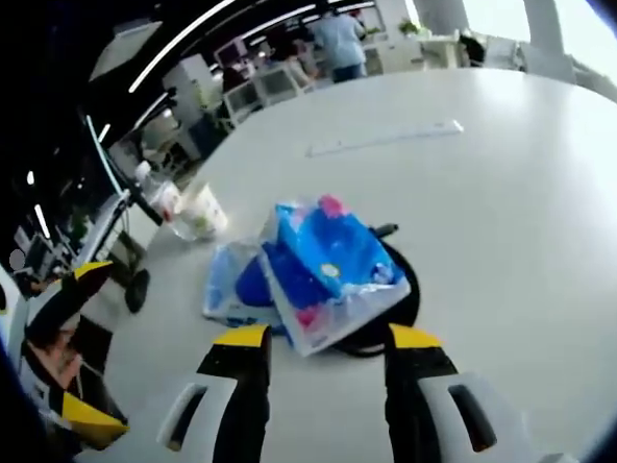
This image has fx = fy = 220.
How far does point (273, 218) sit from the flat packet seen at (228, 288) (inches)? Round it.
4 in or so.
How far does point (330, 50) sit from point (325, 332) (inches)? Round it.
101 in or so.
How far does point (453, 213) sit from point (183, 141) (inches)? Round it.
170 in or so.
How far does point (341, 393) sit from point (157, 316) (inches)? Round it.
13 in or so.
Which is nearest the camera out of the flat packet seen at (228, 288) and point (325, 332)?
Looks like point (325, 332).
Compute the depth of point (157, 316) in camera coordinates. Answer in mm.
293 mm or so.
